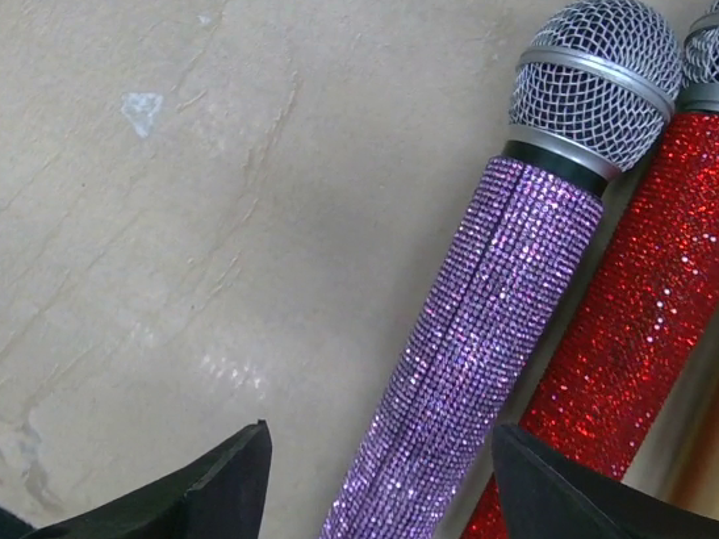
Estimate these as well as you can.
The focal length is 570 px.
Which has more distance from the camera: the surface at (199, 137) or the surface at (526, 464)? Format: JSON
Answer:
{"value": "surface at (199, 137)"}
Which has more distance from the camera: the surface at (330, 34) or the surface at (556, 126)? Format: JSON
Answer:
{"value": "surface at (330, 34)"}
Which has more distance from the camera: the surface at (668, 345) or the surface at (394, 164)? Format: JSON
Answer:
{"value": "surface at (394, 164)"}
